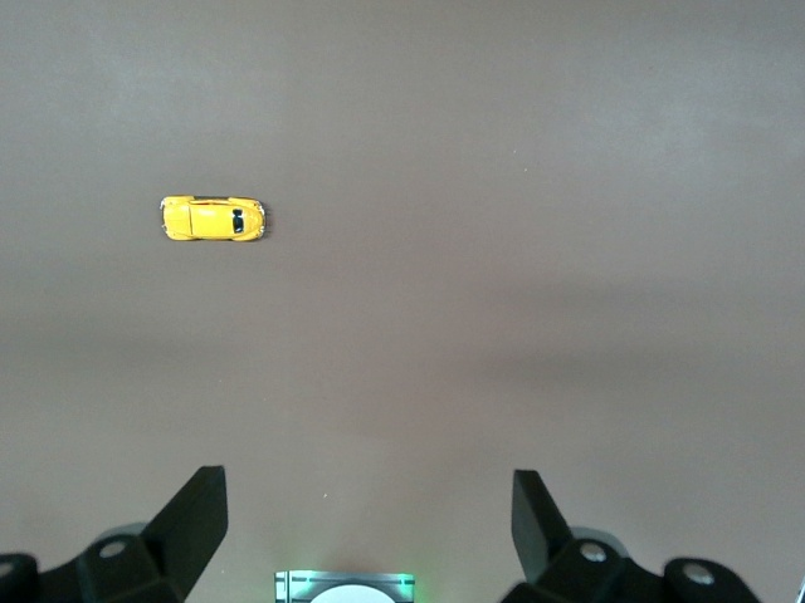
<question>I need to line up with the car at <191, 219>. How far sideways? No need to be exact.</question>
<answer>209 mm left.</answer>
<question>What's the along-axis gap between the gripper tips and the car at <191, 219>? No need to be exact.</question>
<answer>359 mm.</answer>
